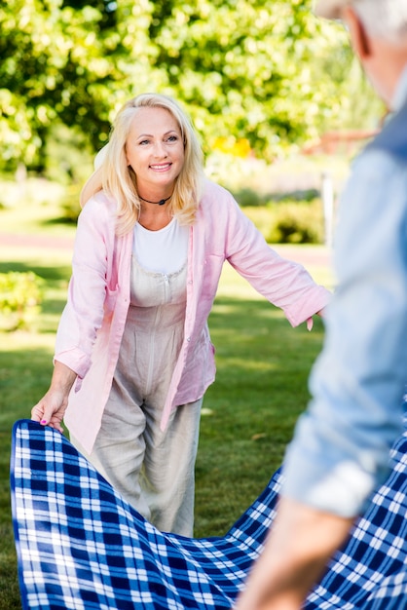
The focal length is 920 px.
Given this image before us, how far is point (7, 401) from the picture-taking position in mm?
6934

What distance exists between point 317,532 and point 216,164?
907 cm

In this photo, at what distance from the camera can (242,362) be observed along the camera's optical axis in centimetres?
855

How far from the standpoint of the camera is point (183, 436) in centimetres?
372

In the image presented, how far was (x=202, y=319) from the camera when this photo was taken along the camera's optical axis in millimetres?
3500

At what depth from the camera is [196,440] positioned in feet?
12.3

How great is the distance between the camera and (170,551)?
9.27 feet

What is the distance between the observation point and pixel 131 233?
3.33 meters

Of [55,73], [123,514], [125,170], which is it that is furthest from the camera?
[55,73]

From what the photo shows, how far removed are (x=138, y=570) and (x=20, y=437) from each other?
52 centimetres

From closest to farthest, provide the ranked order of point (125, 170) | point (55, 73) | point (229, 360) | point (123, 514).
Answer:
point (123, 514) → point (125, 170) → point (229, 360) → point (55, 73)

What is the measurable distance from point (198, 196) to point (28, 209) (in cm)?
3306

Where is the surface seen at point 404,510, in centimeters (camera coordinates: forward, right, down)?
(273, 60, 61)

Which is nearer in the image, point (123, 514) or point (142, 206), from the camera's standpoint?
point (123, 514)

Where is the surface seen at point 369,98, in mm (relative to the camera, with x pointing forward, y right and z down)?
(31125, 5622, -6973)

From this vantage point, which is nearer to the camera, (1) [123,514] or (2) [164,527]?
(1) [123,514]

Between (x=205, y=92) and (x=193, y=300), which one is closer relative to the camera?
(x=193, y=300)

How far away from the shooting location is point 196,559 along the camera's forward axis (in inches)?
116

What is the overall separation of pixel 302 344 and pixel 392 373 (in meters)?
8.37

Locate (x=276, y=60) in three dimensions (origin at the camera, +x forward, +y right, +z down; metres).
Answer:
(10.12, 0.80, -2.69)

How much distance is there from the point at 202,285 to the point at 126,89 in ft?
21.6

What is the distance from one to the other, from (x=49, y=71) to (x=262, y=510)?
315 inches

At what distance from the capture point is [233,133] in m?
10.4
